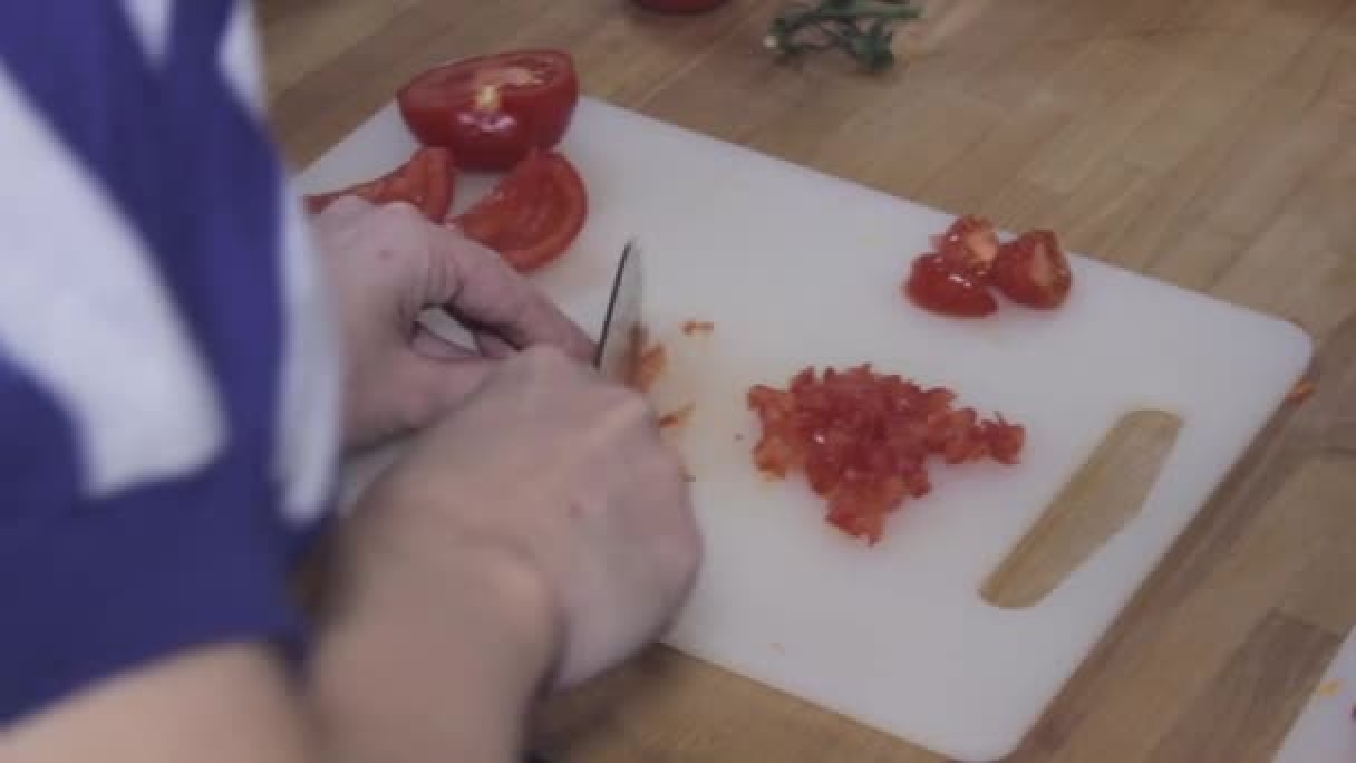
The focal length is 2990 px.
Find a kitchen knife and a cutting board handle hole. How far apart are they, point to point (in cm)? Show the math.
Kitchen knife: pixel (623, 320), depth ~ 118.6 cm
Cutting board handle hole: pixel (1087, 509), depth ~ 114.1 cm
Offset in the image plane ~ 19.2 cm
Depth offset = 118.6 - 114.1 = 4.5 cm
Total distance = sqrt(offset in the image plane**2 + depth offset**2) = sqrt(19.2**2 + 4.5**2) = 19.7 cm
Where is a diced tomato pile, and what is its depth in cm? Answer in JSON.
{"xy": [870, 440], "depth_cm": 114.5}
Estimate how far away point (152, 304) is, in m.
0.72
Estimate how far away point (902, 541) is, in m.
1.13
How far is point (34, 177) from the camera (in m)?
0.72
